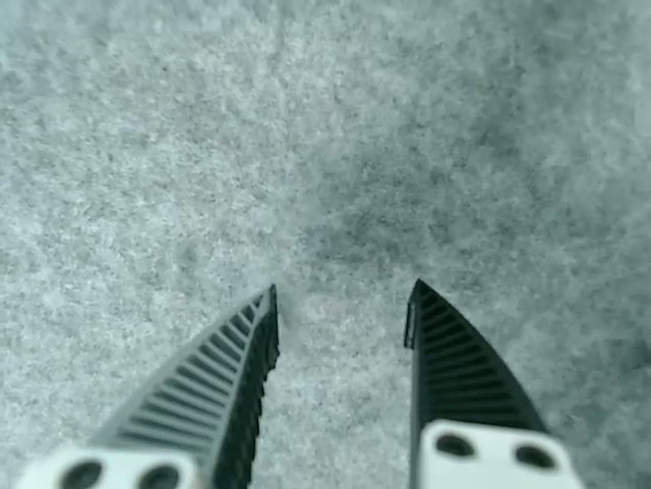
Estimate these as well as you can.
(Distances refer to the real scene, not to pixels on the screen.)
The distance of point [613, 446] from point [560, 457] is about 124 mm.
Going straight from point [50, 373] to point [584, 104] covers 198 mm.
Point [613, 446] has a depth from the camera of 167 mm.
